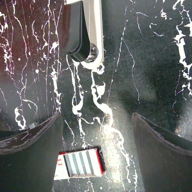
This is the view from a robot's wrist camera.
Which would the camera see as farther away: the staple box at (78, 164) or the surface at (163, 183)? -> The staple box at (78, 164).
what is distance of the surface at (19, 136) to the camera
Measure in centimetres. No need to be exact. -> 9 centimetres.
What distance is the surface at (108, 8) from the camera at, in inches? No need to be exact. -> 9 inches.
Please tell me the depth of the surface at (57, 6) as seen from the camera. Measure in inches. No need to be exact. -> 10 inches.
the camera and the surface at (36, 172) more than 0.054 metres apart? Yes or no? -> Yes.
